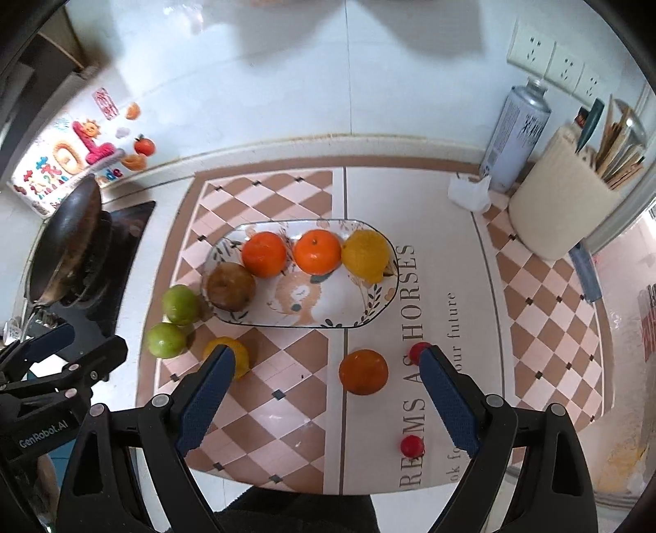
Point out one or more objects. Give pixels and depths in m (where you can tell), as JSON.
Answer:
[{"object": "leaf-patterned plate", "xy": [328, 306], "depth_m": 0.328}, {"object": "yellow fruit", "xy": [366, 255], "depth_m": 0.296}, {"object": "crumpled tissue", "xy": [470, 193], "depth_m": 0.384}, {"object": "brown fruit", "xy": [231, 286], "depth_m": 0.288}, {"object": "cream container", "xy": [564, 205]}, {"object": "spray can", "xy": [519, 137], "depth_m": 0.278}]

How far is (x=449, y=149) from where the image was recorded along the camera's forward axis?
414 millimetres

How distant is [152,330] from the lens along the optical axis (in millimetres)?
291

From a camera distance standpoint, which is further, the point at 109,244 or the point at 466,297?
the point at 109,244

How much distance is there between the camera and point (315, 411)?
28.3cm

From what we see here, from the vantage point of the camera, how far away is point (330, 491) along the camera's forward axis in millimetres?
235

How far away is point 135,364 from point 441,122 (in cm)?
68.8

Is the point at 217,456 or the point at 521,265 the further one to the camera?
the point at 521,265

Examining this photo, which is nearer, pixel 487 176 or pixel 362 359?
pixel 362 359

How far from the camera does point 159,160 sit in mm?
439

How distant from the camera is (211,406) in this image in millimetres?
82

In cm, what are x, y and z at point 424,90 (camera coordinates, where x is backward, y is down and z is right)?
(-31.2, -31.2, 16.4)

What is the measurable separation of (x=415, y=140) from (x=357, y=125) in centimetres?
11.5

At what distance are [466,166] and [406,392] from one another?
444mm

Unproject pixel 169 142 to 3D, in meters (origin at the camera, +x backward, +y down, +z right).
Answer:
(-0.402, -0.286, -0.330)

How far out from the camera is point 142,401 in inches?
11.49

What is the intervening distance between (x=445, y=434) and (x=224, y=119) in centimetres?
61.2

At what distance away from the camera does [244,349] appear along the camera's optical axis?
11.57 inches
